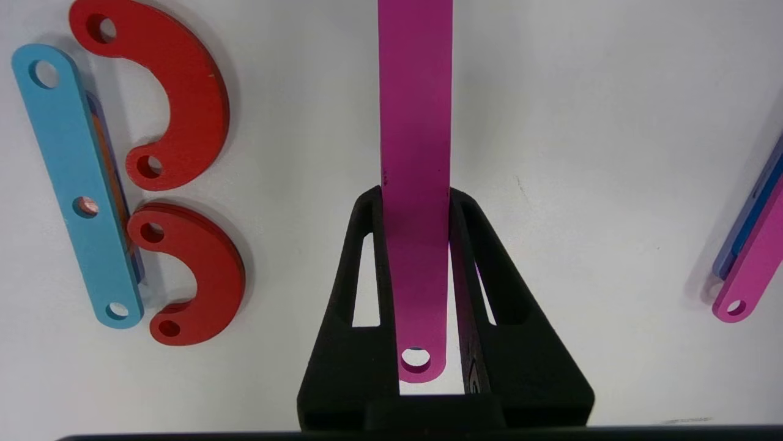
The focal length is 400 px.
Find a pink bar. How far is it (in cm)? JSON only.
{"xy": [414, 20], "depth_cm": 10.1}
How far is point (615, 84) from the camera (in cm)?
16.4
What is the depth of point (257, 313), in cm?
19.6
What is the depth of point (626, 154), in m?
0.176
